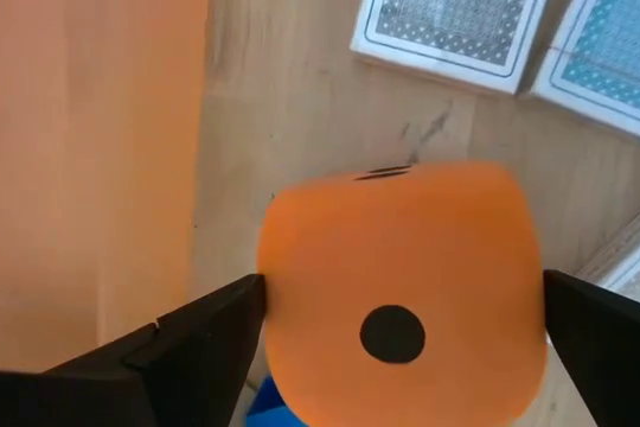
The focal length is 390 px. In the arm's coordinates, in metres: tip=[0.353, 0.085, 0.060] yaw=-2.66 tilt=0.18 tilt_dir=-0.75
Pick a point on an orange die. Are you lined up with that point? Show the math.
Orange die: pixel (395, 237)
Going straight down, the gripper lands at: (398, 284)
Gap right in the picture ≈ -0.001 m
Gap up in the picture ≈ 0.017 m
Picture right, in the arm's axes = (cos(yaw), sin(yaw)) = (cos(-2.66), sin(-2.66)) = (-0.886, -0.463)
Picture up, in the arm's axes = (-sin(yaw), cos(yaw)) = (0.463, -0.886)
Move = gap right × picture right + gap up × picture up = -0.001 × (-0.886, -0.463) + 0.017 × (0.463, -0.886) = (0.009, -0.015) m
New position = tip + move = (0.353, 0.085) + (0.009, -0.015) = (0.362, 0.070) m
Length of the move = √(0.009² + (-0.015)²) = 0.017 m
Lined up (within 0.02 m)? 0.017 < 0.02, so yes
